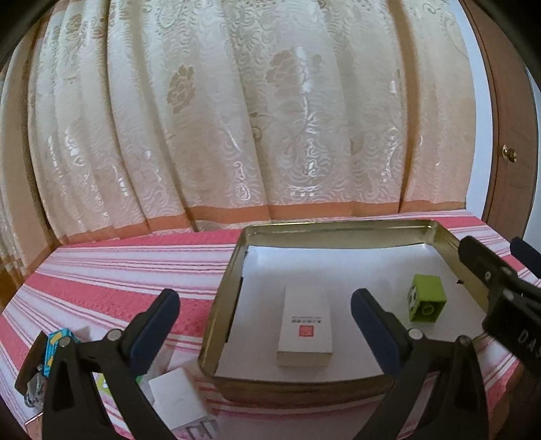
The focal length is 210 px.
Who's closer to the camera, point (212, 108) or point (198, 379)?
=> Point (198, 379)
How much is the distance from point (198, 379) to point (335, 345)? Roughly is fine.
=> About 12 centimetres
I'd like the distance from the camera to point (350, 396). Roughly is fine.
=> About 10 centimetres
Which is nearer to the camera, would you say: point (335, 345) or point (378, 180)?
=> Point (335, 345)
